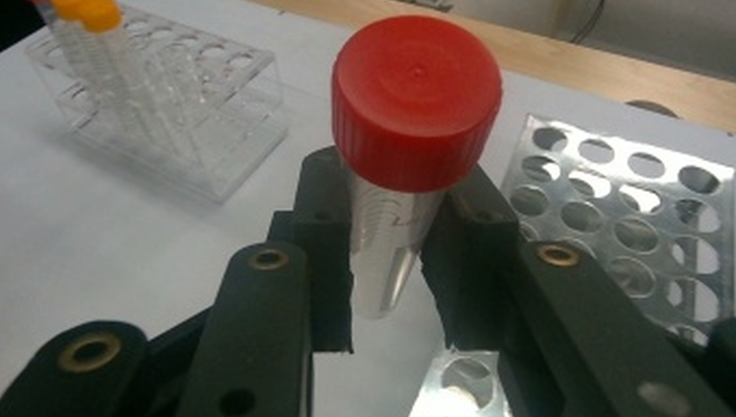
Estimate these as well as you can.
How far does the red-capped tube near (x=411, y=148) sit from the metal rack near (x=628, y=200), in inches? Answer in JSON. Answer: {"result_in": 8.3}
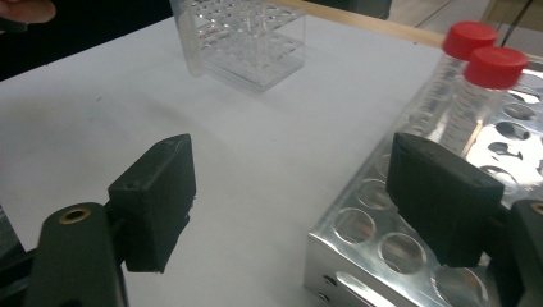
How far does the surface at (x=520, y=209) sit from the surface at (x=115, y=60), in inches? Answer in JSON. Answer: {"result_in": 18.8}
